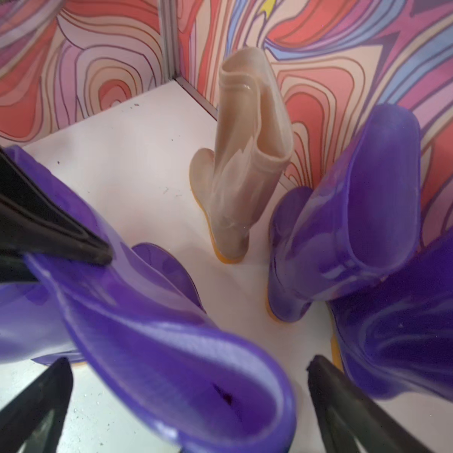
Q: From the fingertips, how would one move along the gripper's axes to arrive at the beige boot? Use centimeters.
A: To get to the beige boot: 5.2 cm right, 3.8 cm up and 18.5 cm forward.
